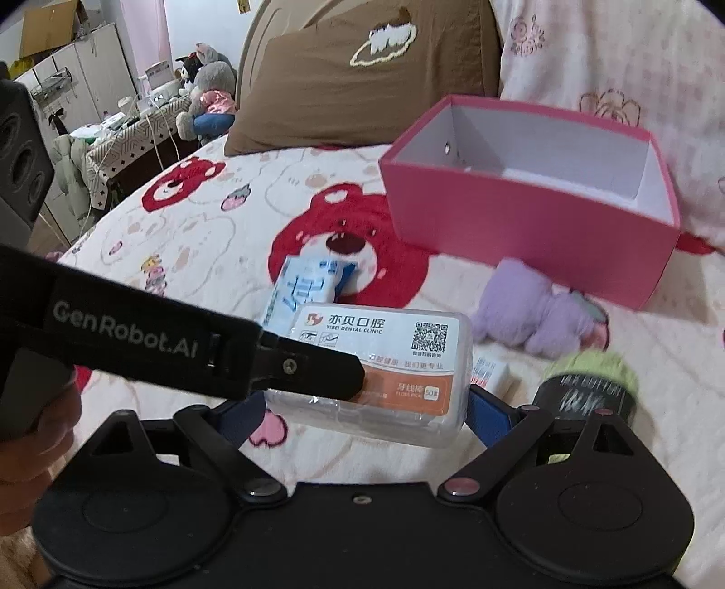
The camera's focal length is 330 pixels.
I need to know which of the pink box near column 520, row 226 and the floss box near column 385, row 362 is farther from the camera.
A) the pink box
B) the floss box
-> A
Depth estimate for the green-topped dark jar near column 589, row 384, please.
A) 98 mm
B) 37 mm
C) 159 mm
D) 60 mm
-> C
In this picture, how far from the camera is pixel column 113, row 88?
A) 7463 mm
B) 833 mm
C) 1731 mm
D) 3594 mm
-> C
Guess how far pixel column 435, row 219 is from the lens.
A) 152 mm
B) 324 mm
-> B
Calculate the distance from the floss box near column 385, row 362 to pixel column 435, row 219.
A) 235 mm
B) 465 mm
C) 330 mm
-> A
